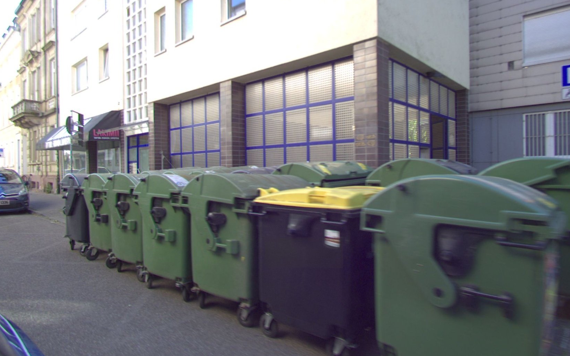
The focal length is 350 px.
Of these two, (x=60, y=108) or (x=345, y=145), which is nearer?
(x=345, y=145)

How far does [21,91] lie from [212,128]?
78.8 feet

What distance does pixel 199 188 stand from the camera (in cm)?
345

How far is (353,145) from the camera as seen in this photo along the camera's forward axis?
23.7ft

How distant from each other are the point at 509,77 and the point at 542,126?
1.64 meters

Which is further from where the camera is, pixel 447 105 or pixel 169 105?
pixel 169 105

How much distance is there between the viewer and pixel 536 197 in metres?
1.66

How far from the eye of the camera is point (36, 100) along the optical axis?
76.4 feet

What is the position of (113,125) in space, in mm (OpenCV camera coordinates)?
(-6830, -2040, 13814)

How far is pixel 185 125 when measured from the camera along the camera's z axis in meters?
11.8

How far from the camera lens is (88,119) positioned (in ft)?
52.5

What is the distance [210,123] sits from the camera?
1081cm

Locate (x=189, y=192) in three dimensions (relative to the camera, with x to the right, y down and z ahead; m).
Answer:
(-0.96, 0.14, 3.53)

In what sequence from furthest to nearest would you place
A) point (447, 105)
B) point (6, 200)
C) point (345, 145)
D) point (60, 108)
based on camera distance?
point (60, 108) → point (6, 200) → point (447, 105) → point (345, 145)

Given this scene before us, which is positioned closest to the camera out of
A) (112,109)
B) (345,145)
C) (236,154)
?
(345,145)

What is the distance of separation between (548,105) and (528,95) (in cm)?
56

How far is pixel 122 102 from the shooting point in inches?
543

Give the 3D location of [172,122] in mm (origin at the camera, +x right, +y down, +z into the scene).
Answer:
(-4045, -1943, 12405)

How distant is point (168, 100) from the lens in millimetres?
11828

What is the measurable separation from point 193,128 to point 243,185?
8909 millimetres

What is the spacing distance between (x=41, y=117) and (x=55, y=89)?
2503 millimetres

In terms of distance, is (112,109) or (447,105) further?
(112,109)

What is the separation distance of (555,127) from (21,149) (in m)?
32.3
